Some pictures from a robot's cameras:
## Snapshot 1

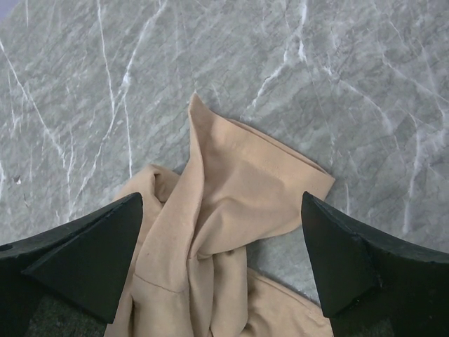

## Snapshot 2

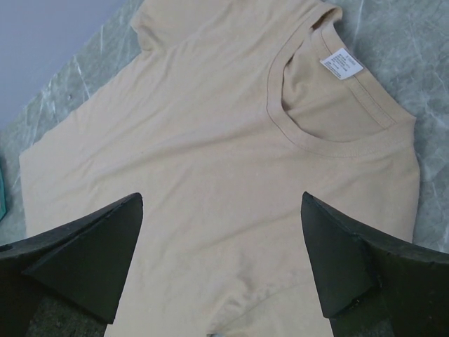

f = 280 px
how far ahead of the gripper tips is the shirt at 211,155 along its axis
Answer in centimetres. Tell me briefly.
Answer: Approx. 16.0 centimeters.
